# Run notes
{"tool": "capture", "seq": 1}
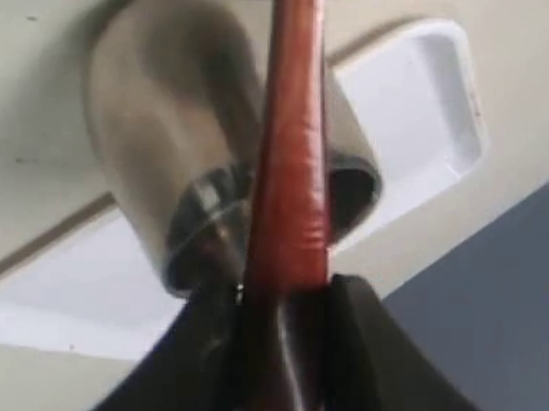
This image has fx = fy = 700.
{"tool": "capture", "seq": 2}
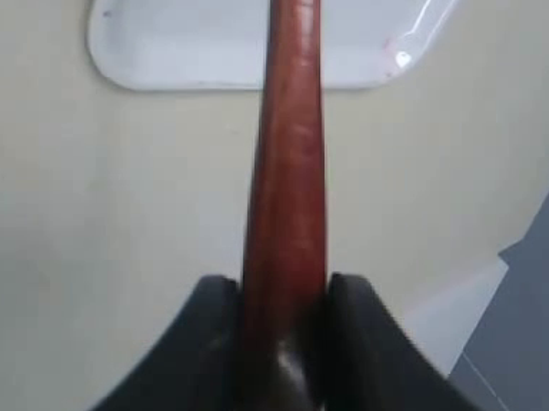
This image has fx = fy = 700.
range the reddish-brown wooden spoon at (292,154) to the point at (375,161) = 34.8 cm
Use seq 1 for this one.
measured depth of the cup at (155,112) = 18.1 cm
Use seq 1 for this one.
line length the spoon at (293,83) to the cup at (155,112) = 8.5 cm
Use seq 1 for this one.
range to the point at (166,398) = 8.1 cm
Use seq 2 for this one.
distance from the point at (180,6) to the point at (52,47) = 5.1 cm
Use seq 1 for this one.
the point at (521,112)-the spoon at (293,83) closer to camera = the spoon at (293,83)
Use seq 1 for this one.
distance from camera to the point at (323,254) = 10.9 cm
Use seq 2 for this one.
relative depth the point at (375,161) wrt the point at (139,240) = 7.9 cm
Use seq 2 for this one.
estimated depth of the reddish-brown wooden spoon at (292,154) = 10.6 cm
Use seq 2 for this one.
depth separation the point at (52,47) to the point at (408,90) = 15.4 cm
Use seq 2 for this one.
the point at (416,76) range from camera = 40.3 cm
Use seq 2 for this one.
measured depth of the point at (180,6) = 26.9 cm
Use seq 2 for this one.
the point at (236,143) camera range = 35.5 cm
